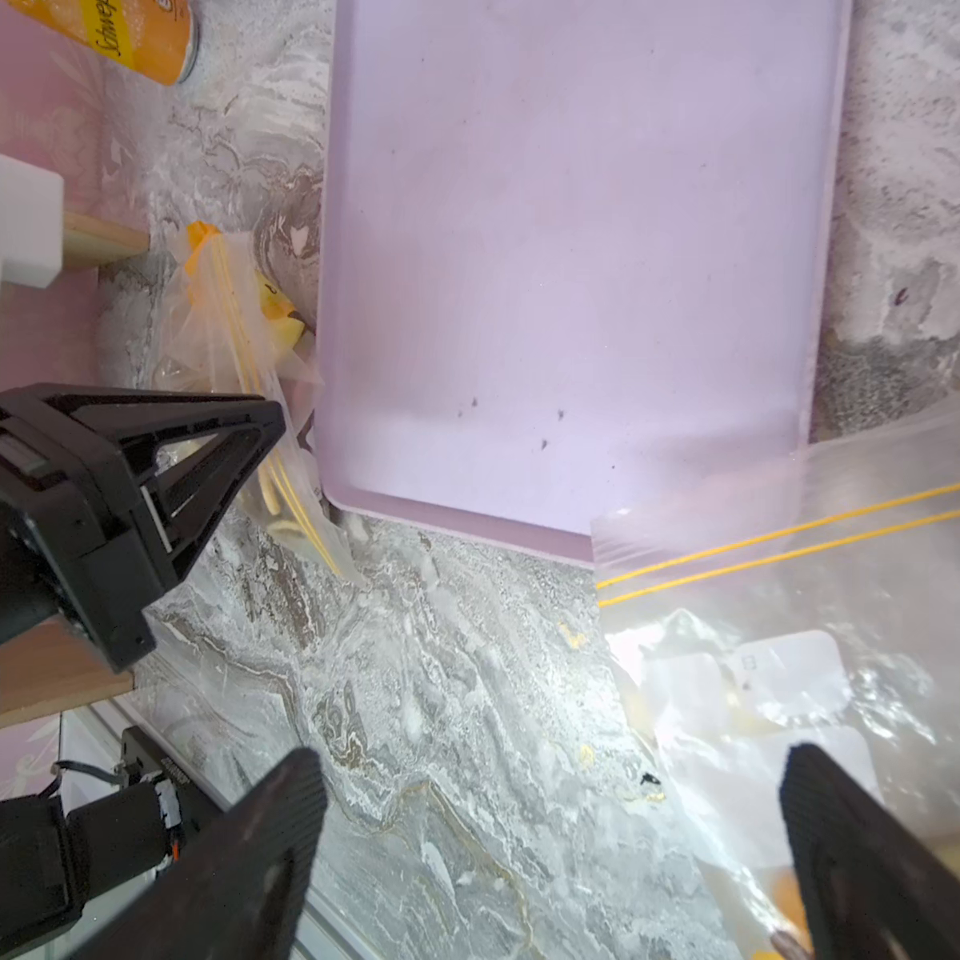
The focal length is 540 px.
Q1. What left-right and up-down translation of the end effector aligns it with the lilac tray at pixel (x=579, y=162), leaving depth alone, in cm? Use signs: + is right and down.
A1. (1.2, -9.5)

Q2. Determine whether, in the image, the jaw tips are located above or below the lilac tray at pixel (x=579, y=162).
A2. below

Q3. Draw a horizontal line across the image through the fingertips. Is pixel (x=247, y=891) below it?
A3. yes

